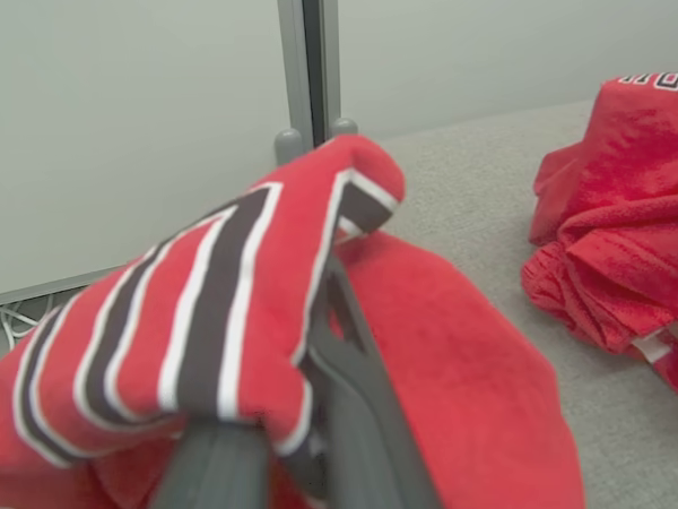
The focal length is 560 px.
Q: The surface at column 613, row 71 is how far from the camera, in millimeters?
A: The camera is 849 mm from the surface at column 613, row 71.
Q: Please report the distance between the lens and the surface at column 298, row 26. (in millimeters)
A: 677 mm.
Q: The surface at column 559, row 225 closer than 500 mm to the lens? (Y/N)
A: Y
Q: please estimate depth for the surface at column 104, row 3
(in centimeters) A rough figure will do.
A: It's 59 cm away.
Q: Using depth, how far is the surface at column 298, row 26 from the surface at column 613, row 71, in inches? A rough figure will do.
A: I get 20 in.
